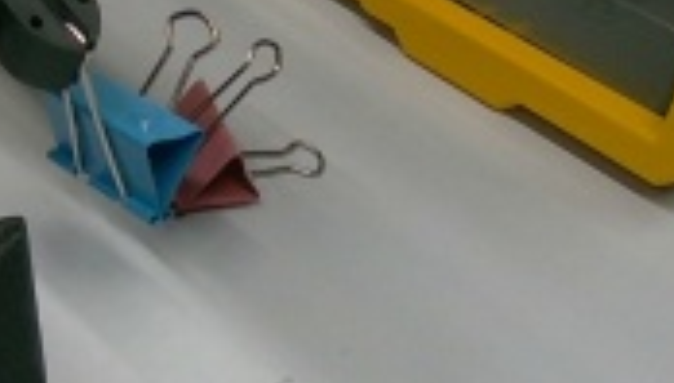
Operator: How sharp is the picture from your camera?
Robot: Slightly blurry and low-resolution
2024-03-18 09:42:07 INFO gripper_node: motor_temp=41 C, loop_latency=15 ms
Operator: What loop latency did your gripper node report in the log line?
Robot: The reported loop latency was 15 ms.
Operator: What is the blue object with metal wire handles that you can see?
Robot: It is a binder clip.
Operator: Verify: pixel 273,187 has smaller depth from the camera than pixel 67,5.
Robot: no
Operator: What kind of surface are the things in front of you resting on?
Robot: A plain, whitish surface
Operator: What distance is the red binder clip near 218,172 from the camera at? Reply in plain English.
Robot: It's roughly 0.246 m from the lens.
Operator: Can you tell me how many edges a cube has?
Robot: 12 edges
